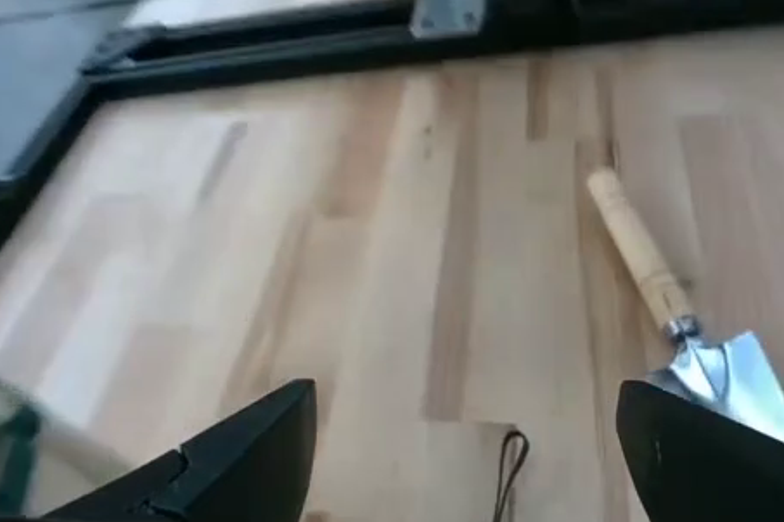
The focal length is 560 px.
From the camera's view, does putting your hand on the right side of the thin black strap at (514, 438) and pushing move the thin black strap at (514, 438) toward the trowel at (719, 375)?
no

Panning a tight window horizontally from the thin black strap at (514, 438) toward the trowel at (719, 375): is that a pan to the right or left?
right

